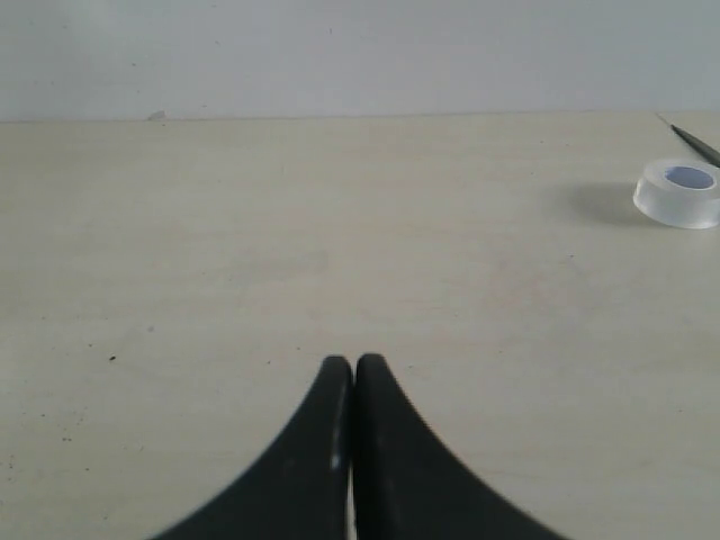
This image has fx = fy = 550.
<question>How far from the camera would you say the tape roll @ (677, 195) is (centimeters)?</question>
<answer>49 centimeters.</answer>
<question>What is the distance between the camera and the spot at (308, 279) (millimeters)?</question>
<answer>430 millimeters.</answer>
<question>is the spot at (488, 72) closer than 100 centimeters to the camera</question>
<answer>Yes.</answer>
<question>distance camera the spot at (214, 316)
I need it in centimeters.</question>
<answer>39 centimeters.</answer>
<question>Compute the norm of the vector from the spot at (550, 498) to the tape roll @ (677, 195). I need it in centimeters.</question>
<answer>32 centimeters.</answer>
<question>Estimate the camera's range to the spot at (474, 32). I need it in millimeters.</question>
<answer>648 millimeters.</answer>
